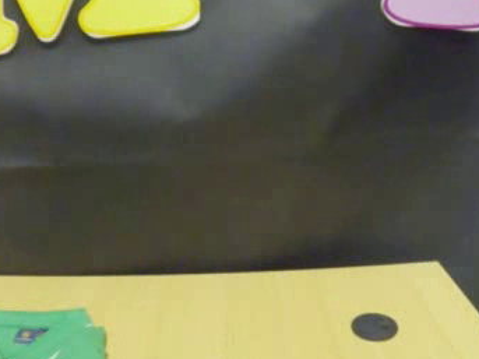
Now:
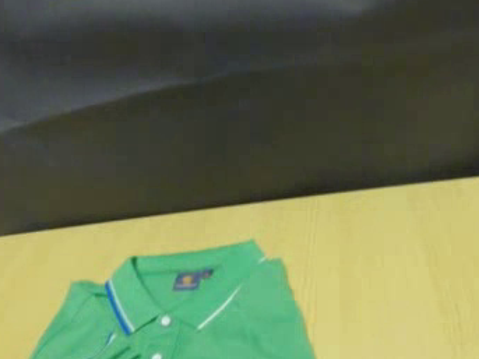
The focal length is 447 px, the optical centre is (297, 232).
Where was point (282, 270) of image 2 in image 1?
[103, 336]
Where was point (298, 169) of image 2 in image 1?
[130, 249]
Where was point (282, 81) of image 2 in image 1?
[121, 171]
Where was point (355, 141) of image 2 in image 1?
[180, 229]
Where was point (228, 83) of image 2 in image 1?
[77, 167]
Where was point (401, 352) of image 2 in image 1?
out of view
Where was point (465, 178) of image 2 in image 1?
[280, 267]
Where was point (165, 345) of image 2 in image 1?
out of view
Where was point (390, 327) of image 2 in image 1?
out of view
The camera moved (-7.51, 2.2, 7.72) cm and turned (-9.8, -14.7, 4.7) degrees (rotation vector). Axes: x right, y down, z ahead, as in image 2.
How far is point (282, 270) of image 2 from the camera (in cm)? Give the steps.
Match in image 1: (103, 336)
Lens distortion: too large to triangulate
Depth ≈ 43.7 cm
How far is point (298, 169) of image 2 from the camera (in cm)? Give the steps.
Match in image 1: (130, 249)
Lens distortion: too large to triangulate
Depth ≈ 53.3 cm
